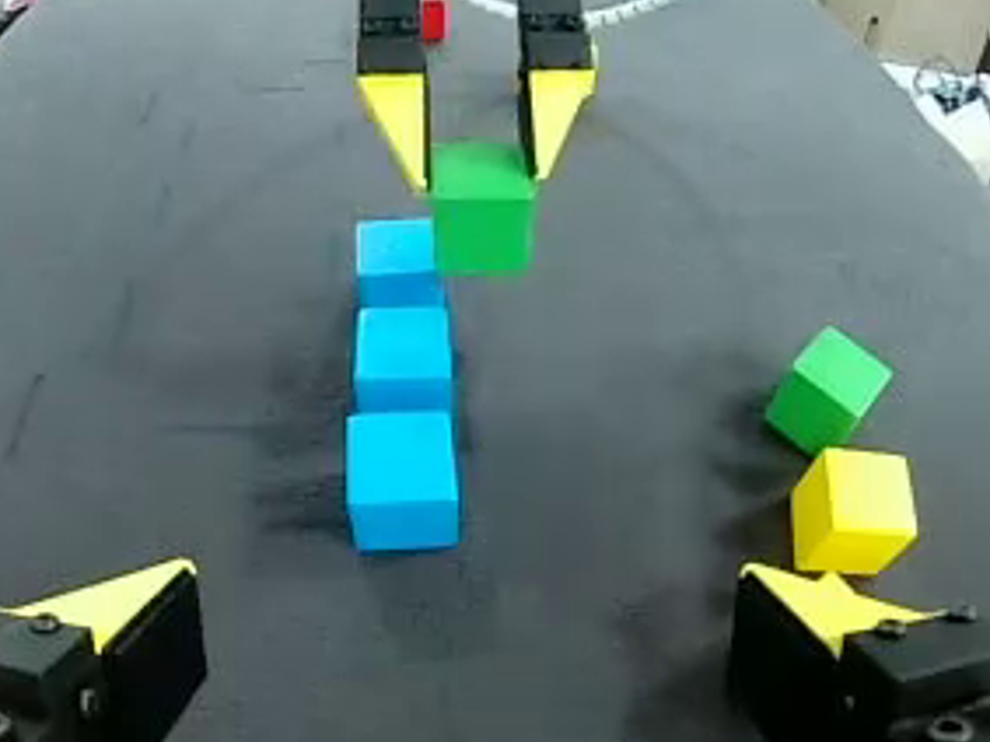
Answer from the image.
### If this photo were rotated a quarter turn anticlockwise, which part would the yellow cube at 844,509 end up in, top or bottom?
Top.

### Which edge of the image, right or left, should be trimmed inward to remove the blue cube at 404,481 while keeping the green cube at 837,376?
Left.

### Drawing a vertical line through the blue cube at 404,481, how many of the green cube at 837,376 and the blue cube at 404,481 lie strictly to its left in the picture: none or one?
None.

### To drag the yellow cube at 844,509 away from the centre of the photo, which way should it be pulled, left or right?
Right.

